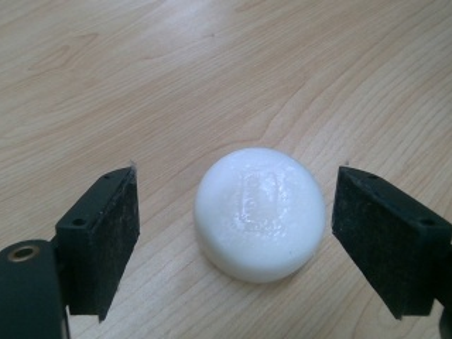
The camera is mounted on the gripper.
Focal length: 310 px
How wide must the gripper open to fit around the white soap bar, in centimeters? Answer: Roughly 6.0 centimeters.
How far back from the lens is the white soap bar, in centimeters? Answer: Roughly 14.4 centimeters.
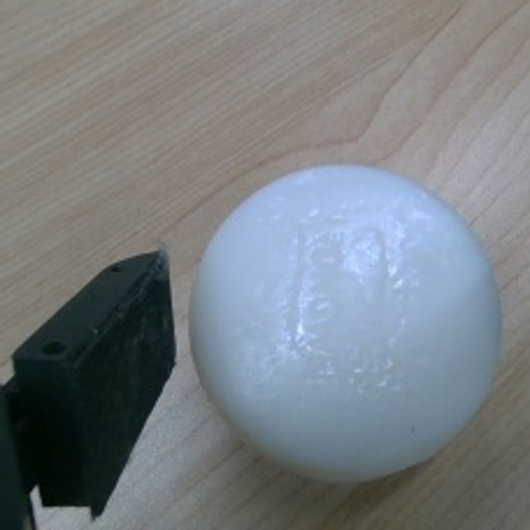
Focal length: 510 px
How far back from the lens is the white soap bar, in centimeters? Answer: Roughly 9.6 centimeters.
